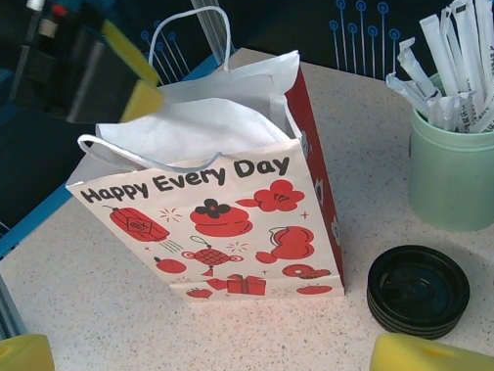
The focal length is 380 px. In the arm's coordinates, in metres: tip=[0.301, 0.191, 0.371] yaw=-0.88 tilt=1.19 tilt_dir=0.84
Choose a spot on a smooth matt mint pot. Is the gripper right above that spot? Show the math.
Smooth matt mint pot: pixel (463, 172)
Spot straight below the gripper: below the picture
Offset right in the picture ≈ 0.177 m
Offset up in the picture ≈ 0.238 m
Picture right, in the arm's axes = (cos(yaw), sin(yaw)) = (cos(-0.88), sin(-0.88)) = (0.637, -0.771)
Picture up, in the arm's axes = (-sin(yaw), cos(yaw)) = (0.771, 0.637)
Move = offset right · picture right + offset up · picture up = 0.177 · (0.637, -0.771) + 0.238 · (0.771, 0.637) = (0.296, 0.015) m
Goal = tip + move = (0.301, 0.191) + (0.296, 0.015) = (0.597, 0.206) m
Distance to move = √(0.296² + 0.015²) = 0.296 m
Lined up (within 0.02 m)? 0.296 ≥ 0.02, so no
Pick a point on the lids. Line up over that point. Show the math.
Lids: pixel (419, 290)
Spot straight below the gripper: below the picture
Offset right in the picture ≈ 0.112 m
Offset up in the picture ≈ 0.155 m
Picture right, in the arm's axes = (cos(yaw), sin(yaw)) = (cos(-0.88), sin(-0.88)) = (0.637, -0.771)
Picture up, in the arm's axes = (-sin(yaw), cos(yaw)) = (0.771, 0.637)
Move = offset right · picture right + offset up · picture up = 0.112 · (0.637, -0.771) + 0.155 · (0.771, 0.637) = (0.191, 0.012) m
Goal = tip + move = (0.301, 0.191) + (0.191, 0.012) = (0.492, 0.203) m
Distance to move = √(0.191² + 0.012²) = 0.191 m
Lined up to begin with (within 0.02 m)? 0.191 ≥ 0.02, so no
